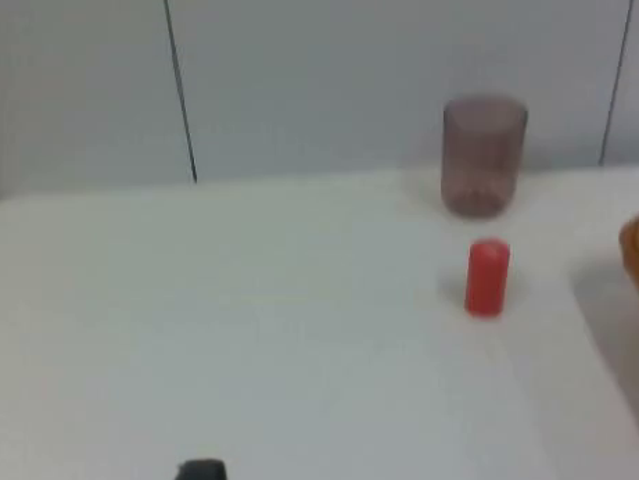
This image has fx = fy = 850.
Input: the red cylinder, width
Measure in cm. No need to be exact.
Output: Approx. 3 cm
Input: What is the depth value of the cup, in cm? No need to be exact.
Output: Approx. 74 cm
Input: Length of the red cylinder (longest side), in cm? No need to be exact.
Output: Approx. 7 cm
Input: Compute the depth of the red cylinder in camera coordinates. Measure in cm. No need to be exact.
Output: Approx. 65 cm
